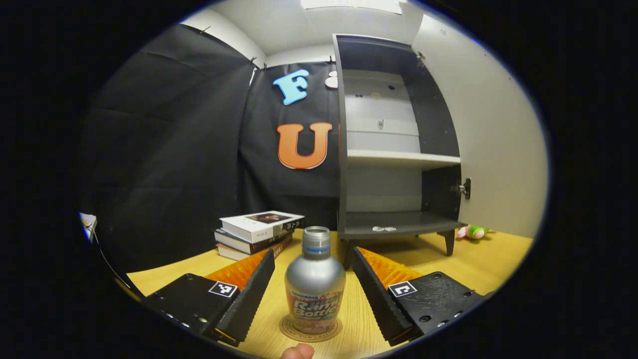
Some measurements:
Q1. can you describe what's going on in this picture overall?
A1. a fisheye view shows two black and orange gripper jaws on either side of a silver bottle on a light wooden table. behind it are a stack of books and an open grey cabinet with empty-looking shelves. a black cloth backdrop has colourful letters on it.

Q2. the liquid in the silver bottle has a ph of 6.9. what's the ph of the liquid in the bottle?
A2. the liquid in the bottle has a ph of 6.9.

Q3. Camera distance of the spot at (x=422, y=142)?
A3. 21.2 in

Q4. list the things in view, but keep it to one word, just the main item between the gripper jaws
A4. bottle

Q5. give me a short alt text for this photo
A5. a robot gripper reaching around a silver bottle on a wooden table, with books and an open cabinet behind.

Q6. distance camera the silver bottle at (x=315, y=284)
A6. 4.5 in

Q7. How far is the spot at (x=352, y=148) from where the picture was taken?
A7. 23.3 in

